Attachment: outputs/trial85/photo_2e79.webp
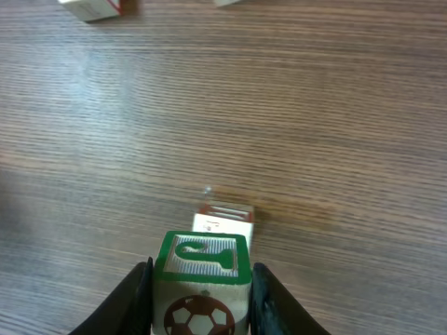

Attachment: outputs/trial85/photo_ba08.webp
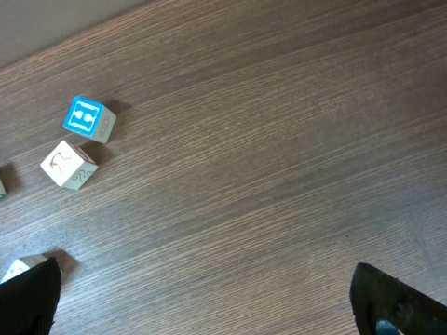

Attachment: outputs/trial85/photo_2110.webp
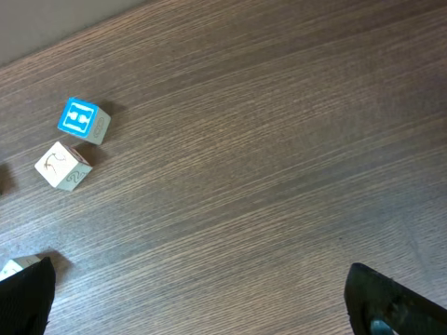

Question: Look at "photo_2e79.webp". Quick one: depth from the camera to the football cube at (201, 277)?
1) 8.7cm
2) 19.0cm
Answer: 1)

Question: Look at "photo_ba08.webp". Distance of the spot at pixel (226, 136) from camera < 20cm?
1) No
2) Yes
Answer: 1)

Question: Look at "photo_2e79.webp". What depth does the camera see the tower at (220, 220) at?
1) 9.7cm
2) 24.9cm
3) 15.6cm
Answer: 3)

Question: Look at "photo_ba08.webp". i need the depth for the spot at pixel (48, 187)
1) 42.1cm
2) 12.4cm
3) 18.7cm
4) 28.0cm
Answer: 4)

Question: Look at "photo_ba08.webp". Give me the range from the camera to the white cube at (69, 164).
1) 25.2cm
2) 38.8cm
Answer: 1)

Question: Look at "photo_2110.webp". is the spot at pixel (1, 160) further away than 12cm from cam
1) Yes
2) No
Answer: 1)

